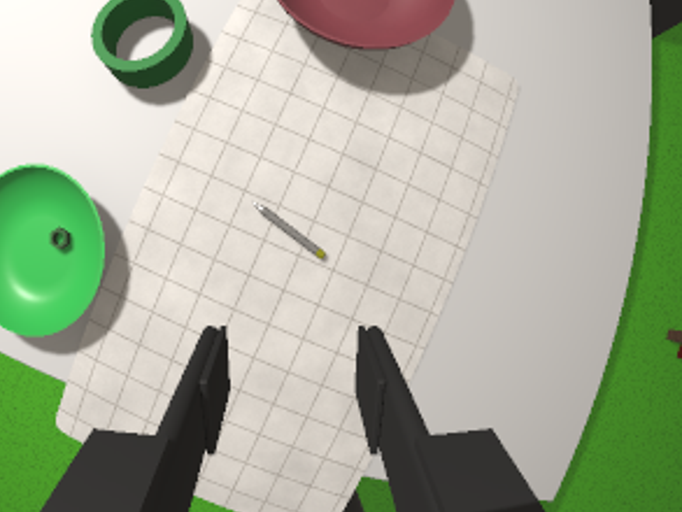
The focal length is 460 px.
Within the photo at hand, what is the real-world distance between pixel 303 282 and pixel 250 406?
0.135 metres

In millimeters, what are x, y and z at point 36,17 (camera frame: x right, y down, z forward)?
(-349, -277, 391)

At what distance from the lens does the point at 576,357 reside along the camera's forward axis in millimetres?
490

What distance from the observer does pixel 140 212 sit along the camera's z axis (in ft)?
1.357

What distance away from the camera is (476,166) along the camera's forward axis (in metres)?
0.466

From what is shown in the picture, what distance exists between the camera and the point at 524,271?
0.478m

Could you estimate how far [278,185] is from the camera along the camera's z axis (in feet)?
1.426

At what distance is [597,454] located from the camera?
1.360 m

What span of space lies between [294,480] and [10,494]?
129.9 cm

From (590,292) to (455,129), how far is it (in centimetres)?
25.4

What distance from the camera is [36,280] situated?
39.2 centimetres

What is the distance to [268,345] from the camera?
43.4 centimetres

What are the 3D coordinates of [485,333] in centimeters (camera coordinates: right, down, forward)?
(15.6, 8.4, 47.1)
